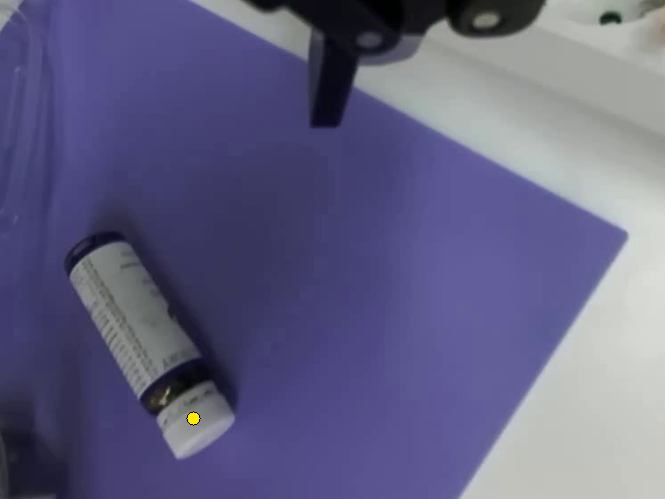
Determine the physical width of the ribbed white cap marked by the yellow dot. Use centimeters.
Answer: 2.2 cm
